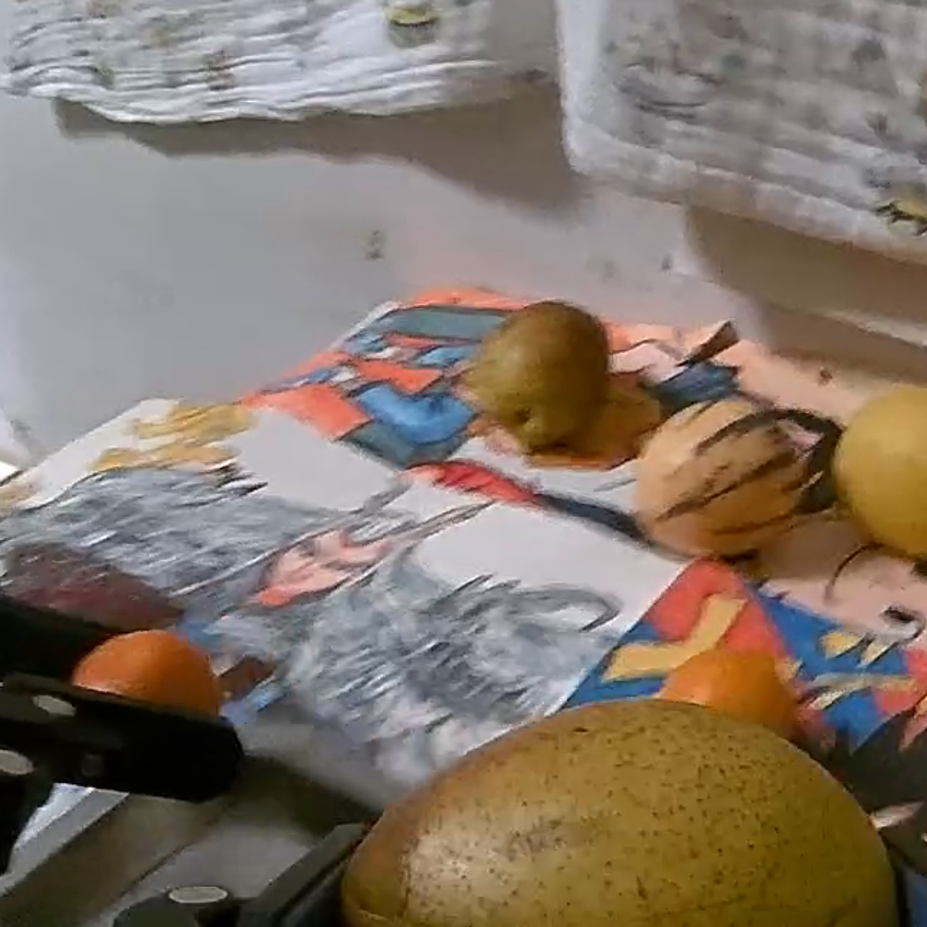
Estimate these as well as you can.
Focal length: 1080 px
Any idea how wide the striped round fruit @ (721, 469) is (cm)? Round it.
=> About 5 cm.
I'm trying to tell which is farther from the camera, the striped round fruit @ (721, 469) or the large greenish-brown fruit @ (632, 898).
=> The striped round fruit is the farther one.
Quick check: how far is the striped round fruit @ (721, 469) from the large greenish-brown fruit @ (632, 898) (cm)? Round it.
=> 22 cm or so.
